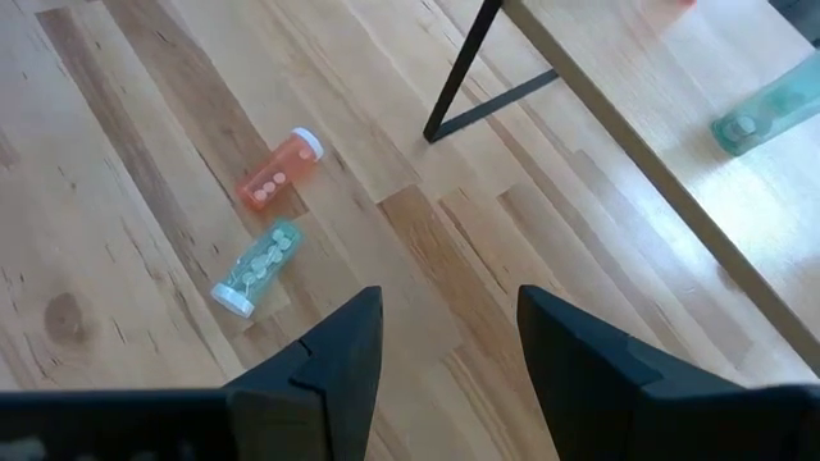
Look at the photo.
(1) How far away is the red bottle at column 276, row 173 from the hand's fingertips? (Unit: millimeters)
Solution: About 228 millimeters
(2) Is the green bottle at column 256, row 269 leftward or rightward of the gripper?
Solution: Left
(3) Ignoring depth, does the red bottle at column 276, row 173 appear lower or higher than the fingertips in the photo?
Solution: Higher
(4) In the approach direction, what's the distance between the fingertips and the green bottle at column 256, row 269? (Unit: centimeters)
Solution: About 13.7 centimeters
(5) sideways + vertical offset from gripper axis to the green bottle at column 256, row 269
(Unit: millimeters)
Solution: Left: 111 millimeters / down: 56 millimeters
